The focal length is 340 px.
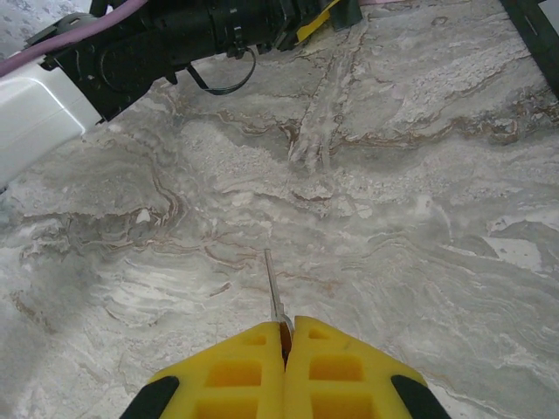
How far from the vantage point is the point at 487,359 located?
0.706ft

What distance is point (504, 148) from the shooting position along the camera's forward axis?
0.850 ft

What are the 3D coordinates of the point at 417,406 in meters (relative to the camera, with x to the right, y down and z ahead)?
(0.022, 0.032, 0.054)

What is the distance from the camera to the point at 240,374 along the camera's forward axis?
73 millimetres

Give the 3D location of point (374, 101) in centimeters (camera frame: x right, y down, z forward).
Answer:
(9.0, -10.4, 32.6)

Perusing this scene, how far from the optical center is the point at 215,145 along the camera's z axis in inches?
15.49

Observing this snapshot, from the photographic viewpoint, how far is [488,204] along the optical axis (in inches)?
9.80

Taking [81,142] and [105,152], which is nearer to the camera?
[105,152]

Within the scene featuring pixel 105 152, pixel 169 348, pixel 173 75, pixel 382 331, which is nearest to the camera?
pixel 382 331

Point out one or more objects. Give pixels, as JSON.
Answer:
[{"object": "key", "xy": [274, 292]}]

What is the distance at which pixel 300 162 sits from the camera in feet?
1.097

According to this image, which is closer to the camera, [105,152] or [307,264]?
[307,264]

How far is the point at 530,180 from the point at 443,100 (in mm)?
98

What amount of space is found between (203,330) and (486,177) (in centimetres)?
26.8

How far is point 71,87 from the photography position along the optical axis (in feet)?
0.773

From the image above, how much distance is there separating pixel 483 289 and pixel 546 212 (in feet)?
0.225

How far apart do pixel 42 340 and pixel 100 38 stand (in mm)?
347

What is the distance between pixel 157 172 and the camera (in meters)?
0.418
